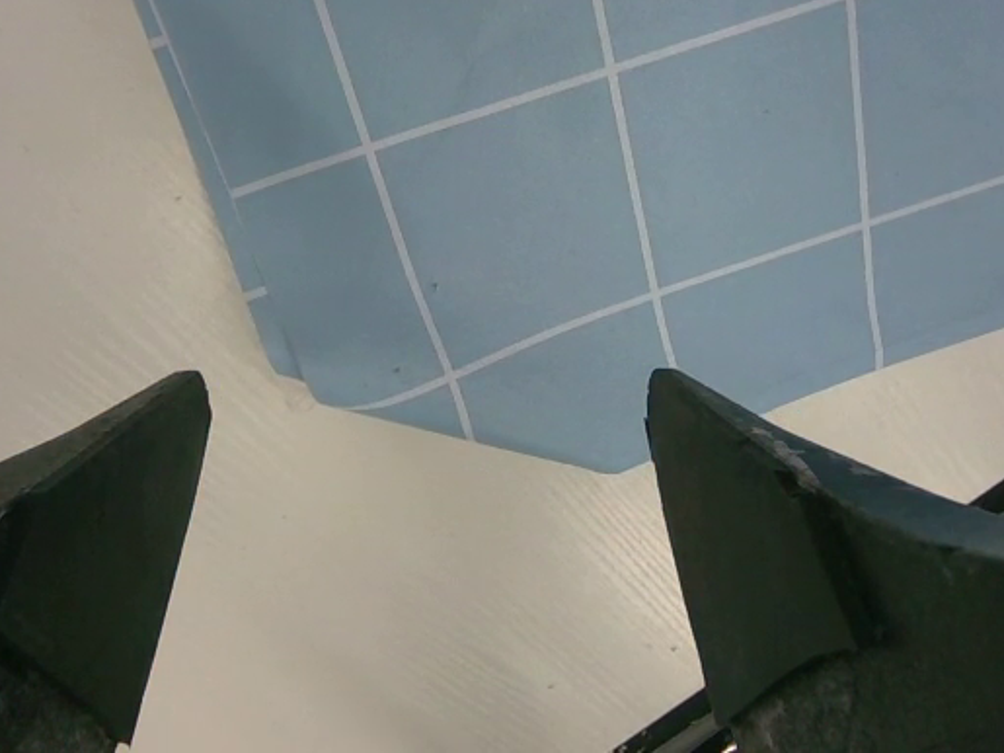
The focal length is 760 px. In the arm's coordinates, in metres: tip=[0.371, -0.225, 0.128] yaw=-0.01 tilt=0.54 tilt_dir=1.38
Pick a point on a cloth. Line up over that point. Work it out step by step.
Cloth: pixel (564, 108)
Spot straight below the gripper: (390, 228)
Gap right in the picture ≈ 0.058 m
Gap up in the picture ≈ 0.039 m
Picture right, in the arm's axes = (cos(yaw), sin(yaw)) = (cos(-0.01), sin(-0.01)) = (1.000, -0.010)
Picture up, in the arm's axes = (-sin(yaw), cos(yaw)) = (0.010, 1.000)
Move = gap right × picture right + gap up × picture up = 0.058 × (1.000, -0.010) + 0.039 × (0.010, 1.000) = (0.058, 0.038) m
New position = tip + move = (0.371, -0.225) + (0.058, 0.038) = (0.429, -0.187) m
Distance to move = √(0.058² + 0.038²) = 0.069 m
Lined up to begin with (within 0.02 m)? 0.069 ≥ 0.02, so no
